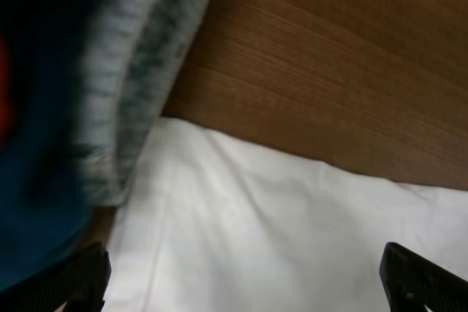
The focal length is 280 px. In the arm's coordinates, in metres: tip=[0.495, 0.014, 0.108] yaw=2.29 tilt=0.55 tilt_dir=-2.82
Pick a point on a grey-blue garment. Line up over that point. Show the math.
Grey-blue garment: pixel (139, 83)
Going straight down, the gripper lands at: (209, 208)
Offset right in the picture ≈ -0.047 m
Offset up in the picture ≈ 0.083 m
Picture right, in the arm's axes = (cos(yaw), sin(yaw)) = (cos(2.29), sin(2.29)) = (-0.659, 0.752)
Picture up, in the arm's axes = (-sin(yaw), cos(yaw)) = (-0.752, -0.659)
Move = offset right * picture right + offset up * picture up = -0.047 * (-0.659, 0.752) + 0.083 * (-0.752, -0.659) = (-0.031, -0.090) m
New position = tip + move = (0.495, 0.014) + (-0.031, -0.090) = (0.464, -0.076) m
Distance to move = sqrt((-0.031)^2 + (-0.090)^2) = 0.095 m
Lined up before the move (within 0.02 m)? 0.095 >= 0.02, so no
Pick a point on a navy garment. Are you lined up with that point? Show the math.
Navy garment: pixel (30, 209)
Going straight down, the gripper lands at: (209, 208)
Offset right in the picture ≈ -0.084 m
Offset up in the picture ≈ 0.012 m
Picture right, in the arm's axes = (cos(yaw), sin(yaw)) = (cos(2.29), sin(2.29)) = (-0.659, 0.752)
Picture up, in the arm's axes = (-sin(yaw), cos(yaw)) = (-0.752, -0.659)
Move = offset right * picture right + offset up * picture up = -0.084 * (-0.659, 0.752) + 0.012 * (-0.752, -0.659) = (0.046, -0.071) m
New position = tip + move = (0.495, 0.014) + (0.046, -0.071) = (0.541, -0.057) m
Distance to move = sqrt(0.046^2 + (-0.071)^2) = 0.085 m
Lined up (within 0.02 m)? 0.085 >= 0.02, so no
